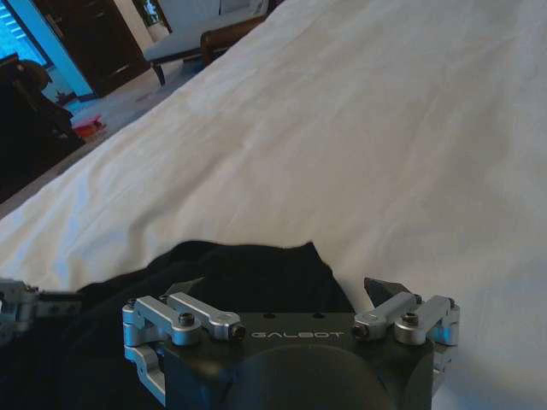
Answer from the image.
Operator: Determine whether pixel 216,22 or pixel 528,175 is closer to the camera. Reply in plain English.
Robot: That's pixel 528,175.
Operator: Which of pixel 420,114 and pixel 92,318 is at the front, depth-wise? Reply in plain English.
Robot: The closer one is pixel 92,318.
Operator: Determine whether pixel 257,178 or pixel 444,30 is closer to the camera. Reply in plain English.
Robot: Pixel 257,178, I think.
